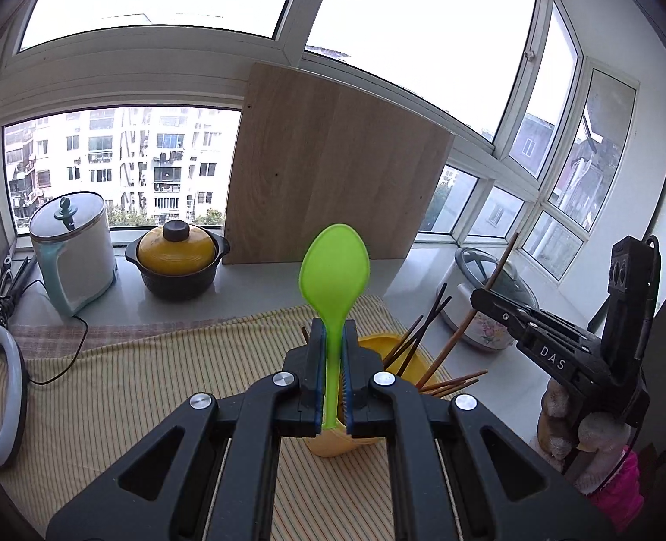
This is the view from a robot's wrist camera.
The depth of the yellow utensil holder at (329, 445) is 25.4 centimeters.
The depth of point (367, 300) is 57.4 centimeters.
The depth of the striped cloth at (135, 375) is 27.6 centimeters.
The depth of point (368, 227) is 66.7 centimeters.
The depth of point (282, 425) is 6.7 centimeters.
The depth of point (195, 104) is 36.8 centimeters.
